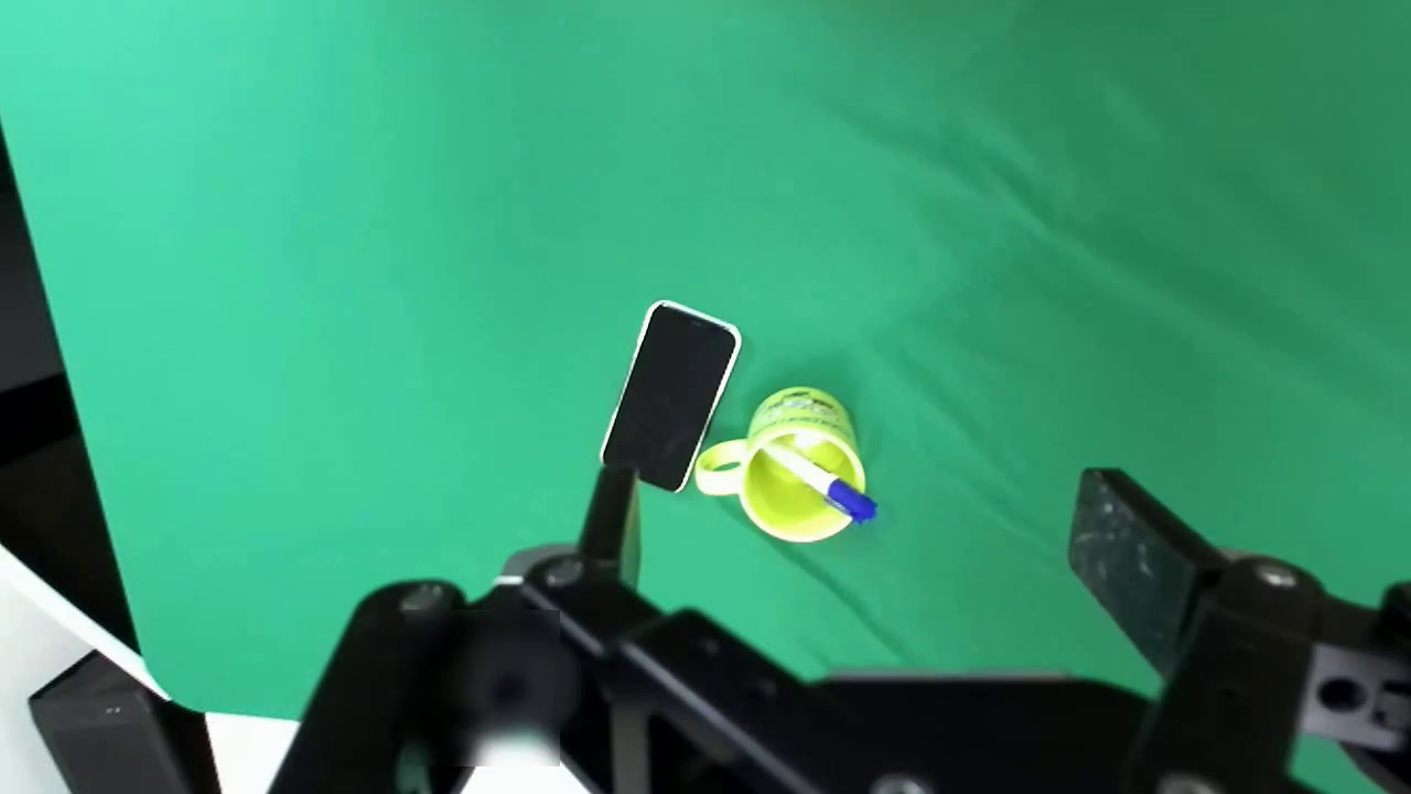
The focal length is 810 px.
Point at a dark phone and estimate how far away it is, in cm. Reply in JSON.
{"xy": [688, 343], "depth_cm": 62.5}
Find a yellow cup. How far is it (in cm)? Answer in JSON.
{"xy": [800, 417], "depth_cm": 56.9}
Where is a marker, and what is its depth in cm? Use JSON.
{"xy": [850, 503], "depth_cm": 53.9}
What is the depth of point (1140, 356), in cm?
59.6
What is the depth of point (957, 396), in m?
0.620
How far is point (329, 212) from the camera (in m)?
0.631
